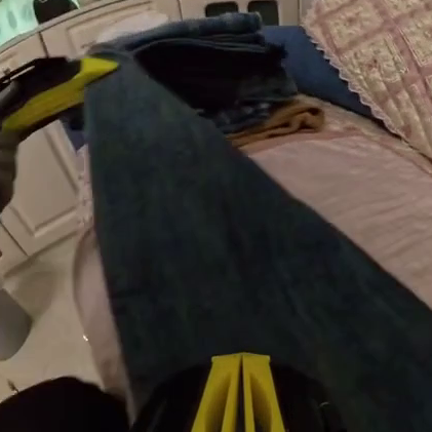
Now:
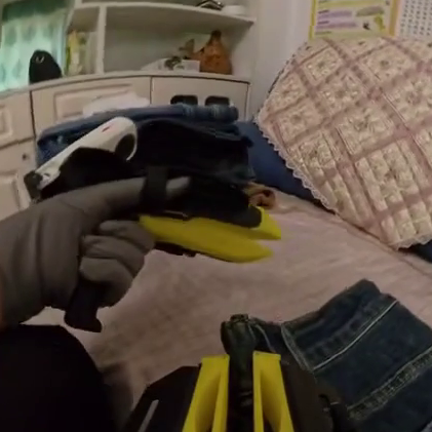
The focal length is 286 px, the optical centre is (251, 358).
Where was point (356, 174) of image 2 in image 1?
[427, 93]
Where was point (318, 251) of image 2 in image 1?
[368, 194]
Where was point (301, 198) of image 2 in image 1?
[359, 115]
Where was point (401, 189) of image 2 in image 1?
out of view
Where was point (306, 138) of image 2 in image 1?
[363, 43]
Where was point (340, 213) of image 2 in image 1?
[407, 139]
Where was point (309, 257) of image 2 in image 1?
[354, 202]
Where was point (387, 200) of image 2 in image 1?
out of view
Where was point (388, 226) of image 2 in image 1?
out of view
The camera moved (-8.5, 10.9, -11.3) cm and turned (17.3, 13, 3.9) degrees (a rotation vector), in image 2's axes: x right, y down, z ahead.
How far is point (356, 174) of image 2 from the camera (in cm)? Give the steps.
Same point in image 1: (427, 93)
Lens distortion: too large to triangulate
Depth by eye ≈ 76.6 cm
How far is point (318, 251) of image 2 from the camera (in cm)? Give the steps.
Same point in image 1: (368, 194)
Lens distortion: too large to triangulate
Depth by eye ≈ 68.9 cm
